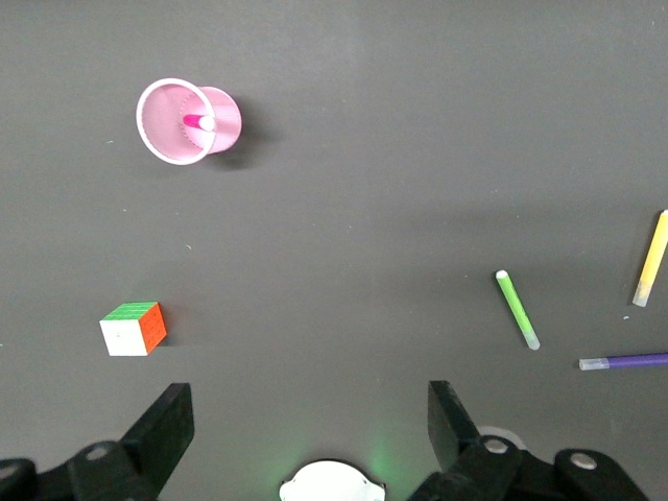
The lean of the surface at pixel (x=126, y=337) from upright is 89 deg.
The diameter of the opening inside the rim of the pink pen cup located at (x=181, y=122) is 0.081 meters.
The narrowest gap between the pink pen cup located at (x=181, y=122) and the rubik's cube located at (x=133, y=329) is 0.243 meters.
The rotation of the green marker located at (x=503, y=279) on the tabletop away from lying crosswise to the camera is 60 deg.
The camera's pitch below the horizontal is 70 deg.
